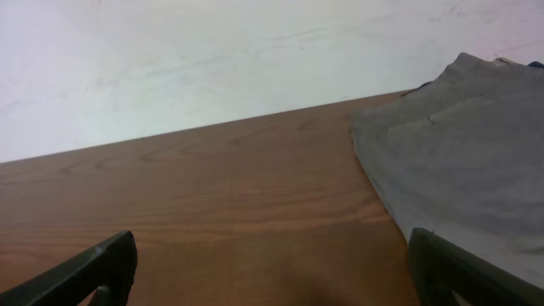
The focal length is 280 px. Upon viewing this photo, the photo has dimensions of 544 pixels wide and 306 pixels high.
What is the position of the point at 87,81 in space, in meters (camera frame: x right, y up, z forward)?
(-0.394, 0.153, 0.591)

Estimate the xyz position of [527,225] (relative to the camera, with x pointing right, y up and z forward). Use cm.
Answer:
(22.9, -6.6, 24.3)

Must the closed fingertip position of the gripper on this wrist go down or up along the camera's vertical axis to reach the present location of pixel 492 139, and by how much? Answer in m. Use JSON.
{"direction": "up", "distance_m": 0.049}

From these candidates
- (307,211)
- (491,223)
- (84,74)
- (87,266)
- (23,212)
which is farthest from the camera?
(84,74)

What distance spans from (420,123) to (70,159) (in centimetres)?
73.2

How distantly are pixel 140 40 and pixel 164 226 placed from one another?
0.38m

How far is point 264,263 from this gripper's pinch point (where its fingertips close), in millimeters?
213

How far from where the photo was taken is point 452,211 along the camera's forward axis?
0.28m

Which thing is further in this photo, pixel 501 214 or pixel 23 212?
pixel 23 212

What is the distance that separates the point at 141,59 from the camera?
0.56m

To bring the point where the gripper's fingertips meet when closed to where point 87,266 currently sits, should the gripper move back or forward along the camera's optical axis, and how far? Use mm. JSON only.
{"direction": "back", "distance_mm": 22}

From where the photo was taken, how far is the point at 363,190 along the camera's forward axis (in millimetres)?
351

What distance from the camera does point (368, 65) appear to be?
54.5 centimetres

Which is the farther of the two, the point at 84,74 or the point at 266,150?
the point at 84,74

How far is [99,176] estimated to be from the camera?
1.782ft

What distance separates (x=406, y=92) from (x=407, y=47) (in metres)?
0.09

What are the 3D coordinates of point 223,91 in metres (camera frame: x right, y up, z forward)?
(-0.097, 0.129, 0.587)

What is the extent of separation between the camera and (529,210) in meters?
0.25

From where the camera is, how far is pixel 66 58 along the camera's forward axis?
56.9cm

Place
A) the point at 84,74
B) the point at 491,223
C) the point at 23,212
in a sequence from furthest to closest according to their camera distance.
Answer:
the point at 84,74, the point at 23,212, the point at 491,223

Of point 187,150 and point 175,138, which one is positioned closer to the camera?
point 187,150

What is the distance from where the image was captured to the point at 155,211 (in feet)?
1.34

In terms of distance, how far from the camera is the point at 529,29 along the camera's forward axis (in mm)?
500

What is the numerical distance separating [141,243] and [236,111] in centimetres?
34.2

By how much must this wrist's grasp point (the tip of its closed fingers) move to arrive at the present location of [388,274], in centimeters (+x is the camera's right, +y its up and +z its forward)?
(11.0, -7.8, 15.6)

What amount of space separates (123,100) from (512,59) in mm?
799

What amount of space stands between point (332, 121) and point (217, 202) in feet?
0.88
